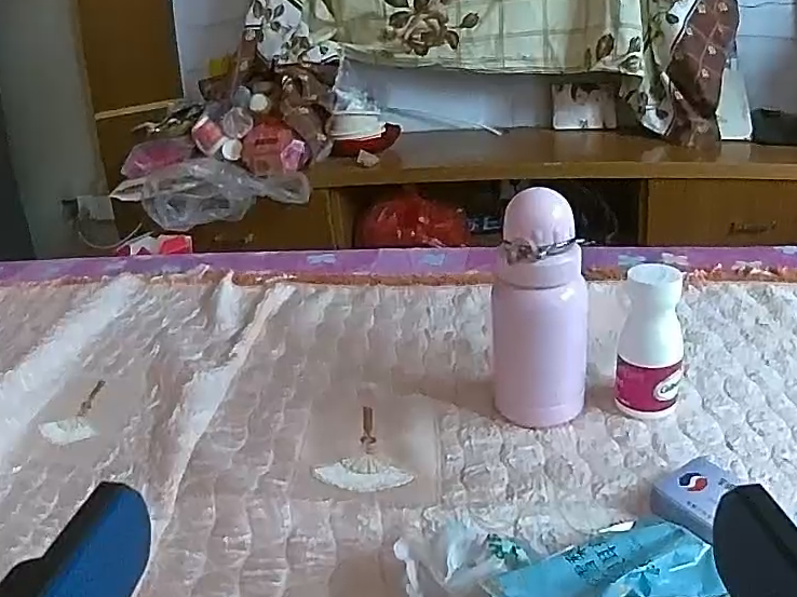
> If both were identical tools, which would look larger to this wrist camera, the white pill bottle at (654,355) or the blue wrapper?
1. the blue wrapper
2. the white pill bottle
1. the blue wrapper
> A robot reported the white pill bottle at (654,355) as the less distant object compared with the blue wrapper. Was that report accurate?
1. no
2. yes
1. no
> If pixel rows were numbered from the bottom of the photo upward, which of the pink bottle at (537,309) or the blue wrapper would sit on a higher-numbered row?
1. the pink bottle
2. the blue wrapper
1. the pink bottle
